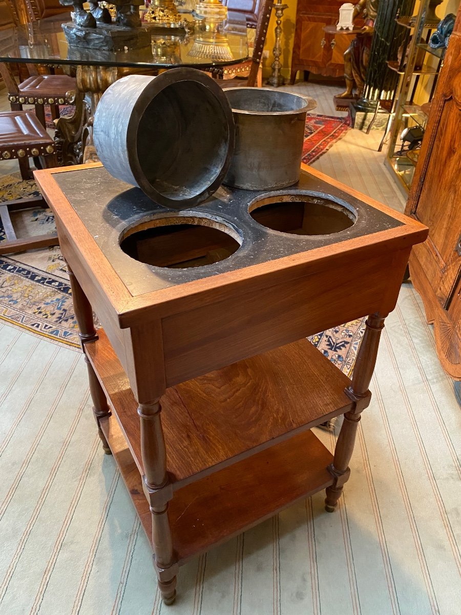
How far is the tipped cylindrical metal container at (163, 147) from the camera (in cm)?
91.7
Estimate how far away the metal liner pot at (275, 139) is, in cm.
94.9
